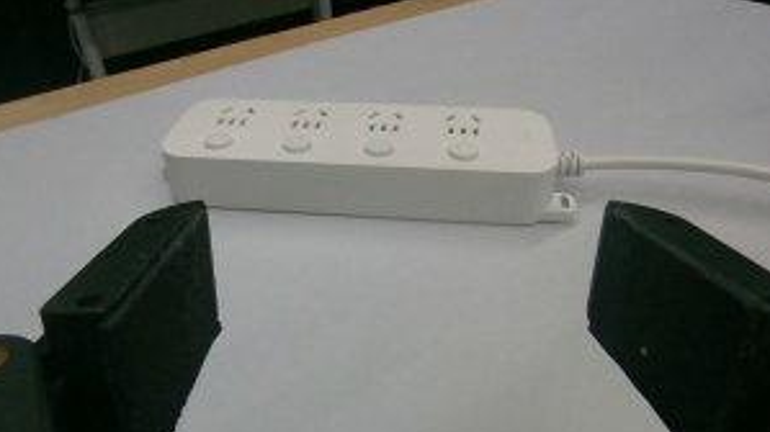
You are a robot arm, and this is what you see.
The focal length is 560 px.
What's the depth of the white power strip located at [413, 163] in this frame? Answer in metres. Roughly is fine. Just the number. 0.27
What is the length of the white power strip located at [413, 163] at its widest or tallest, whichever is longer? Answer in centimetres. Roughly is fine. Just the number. 20
